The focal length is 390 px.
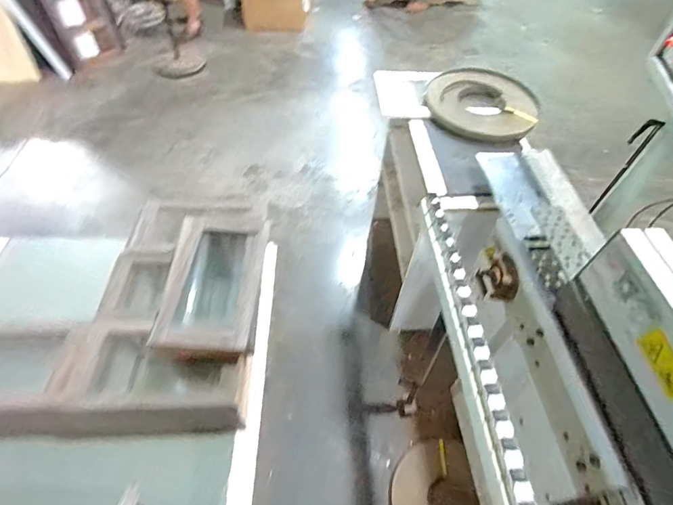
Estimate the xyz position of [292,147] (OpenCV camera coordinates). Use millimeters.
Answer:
(-284, -675, 2532)

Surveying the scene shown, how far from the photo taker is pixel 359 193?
231.8 cm

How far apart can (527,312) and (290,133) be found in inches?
80.93

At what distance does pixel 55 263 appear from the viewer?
74.01 inches

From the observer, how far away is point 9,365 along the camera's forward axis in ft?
4.310

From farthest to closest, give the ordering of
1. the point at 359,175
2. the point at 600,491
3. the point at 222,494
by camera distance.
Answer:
the point at 359,175 → the point at 222,494 → the point at 600,491

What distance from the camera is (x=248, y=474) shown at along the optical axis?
53.11 inches

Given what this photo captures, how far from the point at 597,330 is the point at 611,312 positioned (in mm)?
52

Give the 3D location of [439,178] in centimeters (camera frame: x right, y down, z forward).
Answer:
(33.1, -23.9, 127.4)

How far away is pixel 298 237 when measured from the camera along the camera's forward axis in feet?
6.781

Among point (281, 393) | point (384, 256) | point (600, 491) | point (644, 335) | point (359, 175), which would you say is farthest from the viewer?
point (359, 175)

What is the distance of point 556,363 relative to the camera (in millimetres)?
889

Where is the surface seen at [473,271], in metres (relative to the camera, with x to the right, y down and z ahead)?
(0.440, 0.062, 1.266)

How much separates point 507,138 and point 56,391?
1693mm

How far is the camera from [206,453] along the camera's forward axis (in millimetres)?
1416

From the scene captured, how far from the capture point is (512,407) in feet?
3.461

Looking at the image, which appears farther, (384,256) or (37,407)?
(384,256)

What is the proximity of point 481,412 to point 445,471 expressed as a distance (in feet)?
2.768

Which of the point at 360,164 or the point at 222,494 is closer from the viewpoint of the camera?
the point at 222,494

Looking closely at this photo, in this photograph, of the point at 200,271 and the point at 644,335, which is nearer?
the point at 644,335

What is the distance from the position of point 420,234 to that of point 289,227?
92.8 cm

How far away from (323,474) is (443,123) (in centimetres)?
136.4

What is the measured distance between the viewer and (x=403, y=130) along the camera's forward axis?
5.404 feet
